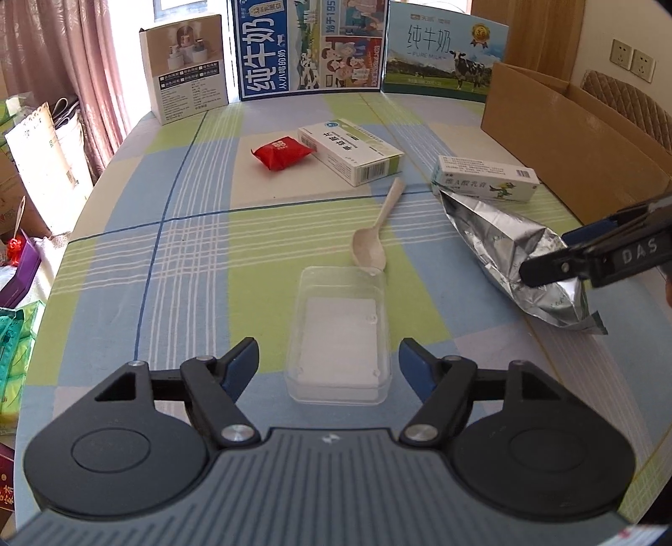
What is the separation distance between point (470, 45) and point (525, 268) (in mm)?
573

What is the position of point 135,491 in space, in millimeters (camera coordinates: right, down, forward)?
(-35, 40, 37)

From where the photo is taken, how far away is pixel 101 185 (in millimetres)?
331

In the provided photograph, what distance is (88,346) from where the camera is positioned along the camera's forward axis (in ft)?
0.600

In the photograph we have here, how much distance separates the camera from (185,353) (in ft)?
0.619

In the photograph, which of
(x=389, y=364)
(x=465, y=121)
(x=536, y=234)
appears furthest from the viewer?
(x=465, y=121)

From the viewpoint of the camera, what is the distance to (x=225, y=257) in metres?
0.250

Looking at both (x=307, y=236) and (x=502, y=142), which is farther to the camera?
(x=502, y=142)

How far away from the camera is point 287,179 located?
32.7 centimetres

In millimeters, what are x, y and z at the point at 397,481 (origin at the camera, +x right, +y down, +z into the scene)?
(12, 39, 46)

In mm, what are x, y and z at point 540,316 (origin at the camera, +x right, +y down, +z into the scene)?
(145, 34, 179)

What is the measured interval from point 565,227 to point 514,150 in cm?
16.5

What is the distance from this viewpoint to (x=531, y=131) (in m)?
0.348

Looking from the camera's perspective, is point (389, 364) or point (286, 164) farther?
point (286, 164)

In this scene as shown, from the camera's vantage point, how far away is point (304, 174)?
13.20 inches

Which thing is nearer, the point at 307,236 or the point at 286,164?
the point at 307,236

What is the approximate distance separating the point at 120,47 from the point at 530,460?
5.385 feet

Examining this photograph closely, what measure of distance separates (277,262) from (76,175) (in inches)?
53.33

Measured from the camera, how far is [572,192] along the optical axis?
11.91 inches

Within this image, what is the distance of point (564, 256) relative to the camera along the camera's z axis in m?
0.138

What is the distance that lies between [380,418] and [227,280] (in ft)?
0.493

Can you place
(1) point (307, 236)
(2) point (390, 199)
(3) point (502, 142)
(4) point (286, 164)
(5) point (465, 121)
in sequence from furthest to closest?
(5) point (465, 121) → (3) point (502, 142) → (4) point (286, 164) → (2) point (390, 199) → (1) point (307, 236)

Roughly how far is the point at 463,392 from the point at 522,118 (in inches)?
17.58
